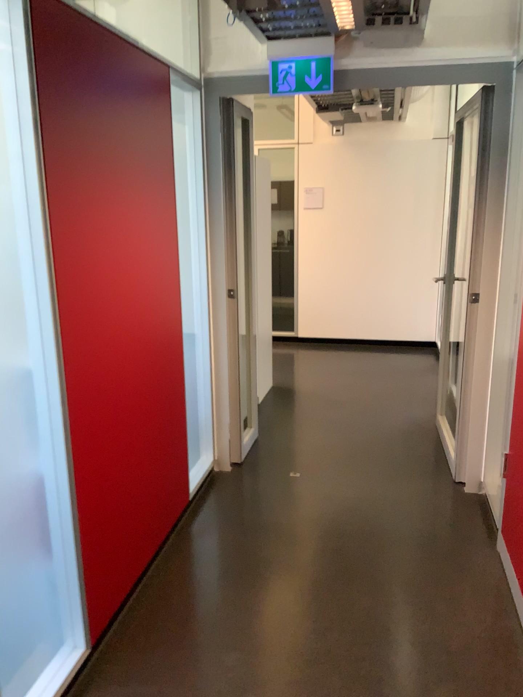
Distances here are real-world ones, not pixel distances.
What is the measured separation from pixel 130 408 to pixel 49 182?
37.9 inches

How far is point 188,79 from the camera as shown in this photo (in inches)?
118

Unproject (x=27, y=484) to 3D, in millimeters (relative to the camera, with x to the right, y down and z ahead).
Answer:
(-729, 450, 1823)

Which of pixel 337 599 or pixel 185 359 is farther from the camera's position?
pixel 185 359

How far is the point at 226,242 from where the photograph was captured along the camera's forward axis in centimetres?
327

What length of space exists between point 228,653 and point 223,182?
2.27 metres

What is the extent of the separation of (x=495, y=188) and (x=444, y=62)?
0.63m

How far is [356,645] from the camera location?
2.12 meters

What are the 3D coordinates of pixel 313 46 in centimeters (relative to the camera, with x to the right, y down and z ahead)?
(25, -139, 276)

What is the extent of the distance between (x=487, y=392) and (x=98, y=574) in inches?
82.6

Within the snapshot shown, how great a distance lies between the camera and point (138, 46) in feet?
8.27

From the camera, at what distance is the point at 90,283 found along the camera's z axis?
1933 millimetres

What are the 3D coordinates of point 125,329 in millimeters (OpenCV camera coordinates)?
(-519, -44, 2240)

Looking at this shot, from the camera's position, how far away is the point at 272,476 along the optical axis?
3.44m

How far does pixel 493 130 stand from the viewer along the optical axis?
280 centimetres

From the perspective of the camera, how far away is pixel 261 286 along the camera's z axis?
462cm

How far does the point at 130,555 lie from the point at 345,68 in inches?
95.7

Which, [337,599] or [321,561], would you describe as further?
[321,561]

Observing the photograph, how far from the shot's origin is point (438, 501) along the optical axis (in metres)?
3.12

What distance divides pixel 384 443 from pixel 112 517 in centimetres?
219

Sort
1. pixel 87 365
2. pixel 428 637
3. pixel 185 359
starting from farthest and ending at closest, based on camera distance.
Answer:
pixel 185 359
pixel 428 637
pixel 87 365

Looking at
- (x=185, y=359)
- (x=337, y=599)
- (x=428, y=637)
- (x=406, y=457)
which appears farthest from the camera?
(x=406, y=457)

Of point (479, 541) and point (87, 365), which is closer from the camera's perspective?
point (87, 365)
